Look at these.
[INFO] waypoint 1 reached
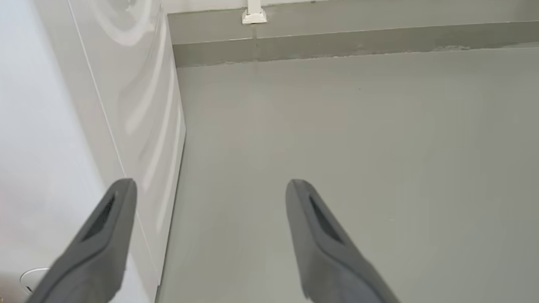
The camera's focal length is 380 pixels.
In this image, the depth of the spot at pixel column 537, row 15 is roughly 111.0 cm.
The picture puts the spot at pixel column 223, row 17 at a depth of 113.7 cm.
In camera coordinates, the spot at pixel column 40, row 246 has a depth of 39.7 cm.
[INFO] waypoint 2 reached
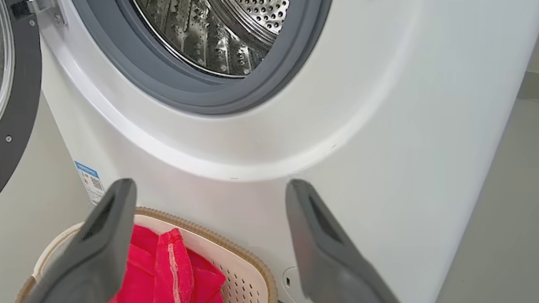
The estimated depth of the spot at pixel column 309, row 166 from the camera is 37.7 cm.
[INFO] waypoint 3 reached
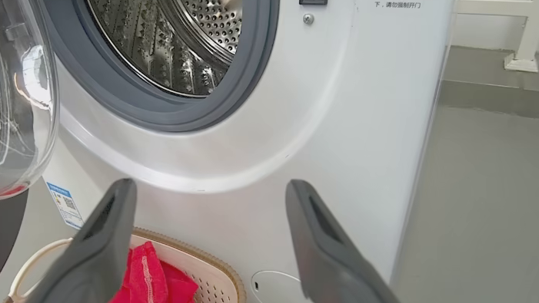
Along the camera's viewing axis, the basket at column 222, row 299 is 50.1 cm out.
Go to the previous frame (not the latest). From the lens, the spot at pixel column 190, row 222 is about 51.2 cm away.
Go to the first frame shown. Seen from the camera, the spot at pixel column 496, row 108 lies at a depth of 89.1 cm.
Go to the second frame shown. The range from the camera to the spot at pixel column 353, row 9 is 29.3 cm.
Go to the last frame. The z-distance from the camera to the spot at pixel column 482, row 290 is 63.4 cm.
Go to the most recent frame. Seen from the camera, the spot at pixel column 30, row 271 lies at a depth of 47.3 cm.
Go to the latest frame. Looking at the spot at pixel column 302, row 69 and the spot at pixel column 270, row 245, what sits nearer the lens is the spot at pixel column 302, row 69.
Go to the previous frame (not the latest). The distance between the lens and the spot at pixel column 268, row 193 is 42.9 cm.
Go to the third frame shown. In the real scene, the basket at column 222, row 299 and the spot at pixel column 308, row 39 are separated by 35.0 cm, point to point.
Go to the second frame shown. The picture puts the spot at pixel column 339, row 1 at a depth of 29.5 cm.
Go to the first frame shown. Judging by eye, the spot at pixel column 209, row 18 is 114.1 cm from the camera.
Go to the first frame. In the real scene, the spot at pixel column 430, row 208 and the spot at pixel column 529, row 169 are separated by 20.9 cm, point to point.
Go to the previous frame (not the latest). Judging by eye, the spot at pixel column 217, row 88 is 41.4 cm from the camera.
